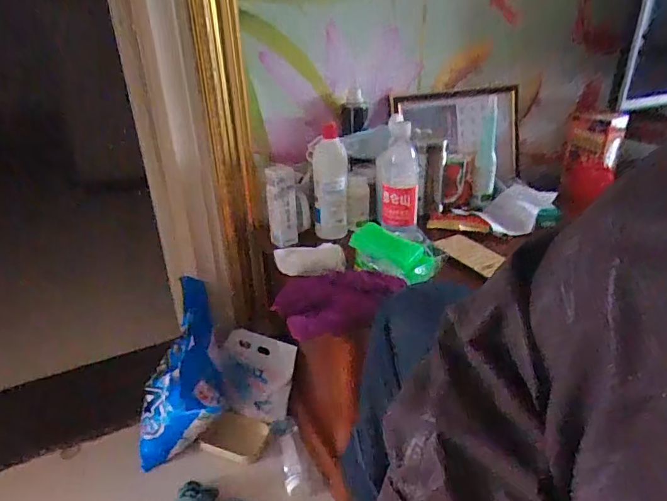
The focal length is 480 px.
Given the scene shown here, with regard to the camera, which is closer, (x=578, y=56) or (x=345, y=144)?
(x=345, y=144)

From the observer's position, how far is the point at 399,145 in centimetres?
81.5

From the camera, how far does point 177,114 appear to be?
2.786 ft

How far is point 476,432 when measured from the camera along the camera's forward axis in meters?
0.353

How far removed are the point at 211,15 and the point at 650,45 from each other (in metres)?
0.938

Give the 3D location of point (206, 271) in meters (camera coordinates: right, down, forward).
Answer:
(-0.275, 0.046, 1.045)

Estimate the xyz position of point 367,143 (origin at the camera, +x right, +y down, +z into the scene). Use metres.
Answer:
(0.064, -0.199, 0.897)

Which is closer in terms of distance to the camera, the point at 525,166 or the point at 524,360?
the point at 524,360

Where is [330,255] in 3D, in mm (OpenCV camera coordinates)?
(-5, 7, 759)

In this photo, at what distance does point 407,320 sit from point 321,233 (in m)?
0.355

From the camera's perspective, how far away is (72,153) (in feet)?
3.409

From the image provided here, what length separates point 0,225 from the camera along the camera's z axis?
3.558ft

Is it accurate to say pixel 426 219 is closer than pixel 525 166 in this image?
Yes

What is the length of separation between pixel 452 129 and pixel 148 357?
35.09 inches

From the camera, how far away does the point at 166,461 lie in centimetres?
90.7

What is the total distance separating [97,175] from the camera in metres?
1.034

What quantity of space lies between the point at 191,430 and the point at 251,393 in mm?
128

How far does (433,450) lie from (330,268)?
16.91 inches

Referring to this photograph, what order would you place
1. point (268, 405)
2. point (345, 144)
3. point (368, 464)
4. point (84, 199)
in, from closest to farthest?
1. point (368, 464)
2. point (345, 144)
3. point (268, 405)
4. point (84, 199)

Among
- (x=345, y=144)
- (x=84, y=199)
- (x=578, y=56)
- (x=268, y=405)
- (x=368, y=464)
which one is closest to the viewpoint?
(x=368, y=464)

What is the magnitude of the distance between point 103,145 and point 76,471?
2.089ft

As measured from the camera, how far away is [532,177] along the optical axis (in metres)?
1.277

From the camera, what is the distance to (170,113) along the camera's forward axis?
852mm
